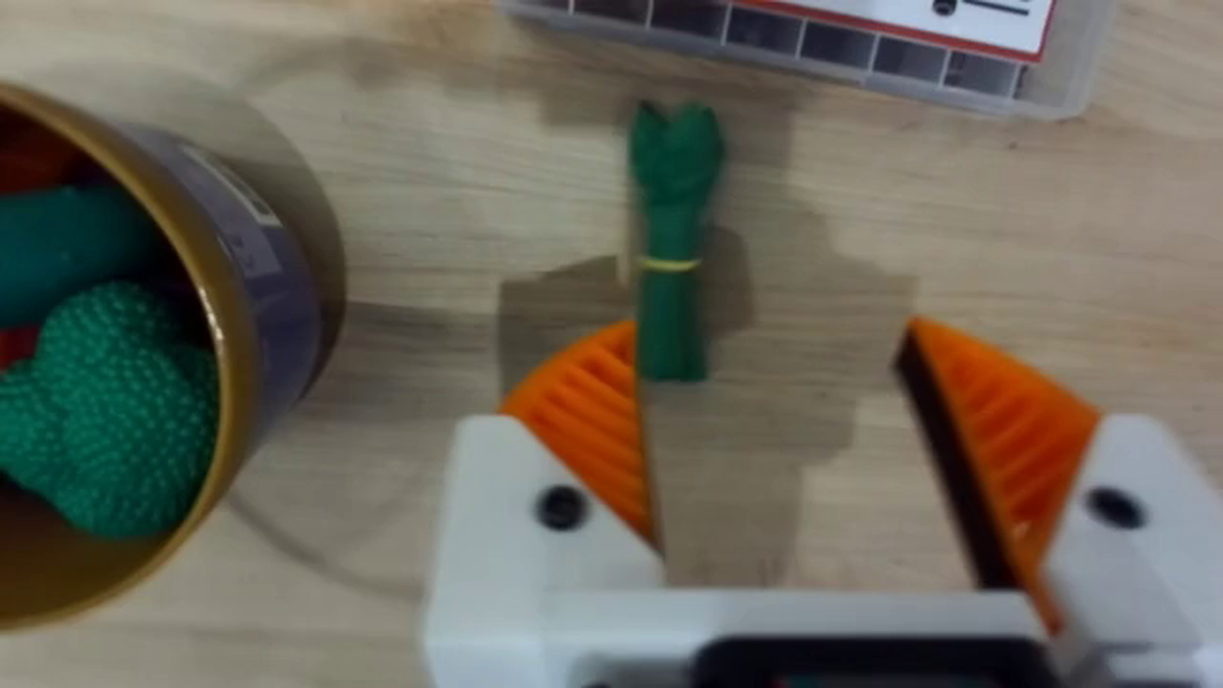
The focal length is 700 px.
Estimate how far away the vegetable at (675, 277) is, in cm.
23.1
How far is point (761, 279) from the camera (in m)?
0.25
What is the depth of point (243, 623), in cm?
26.1
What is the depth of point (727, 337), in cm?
25.2
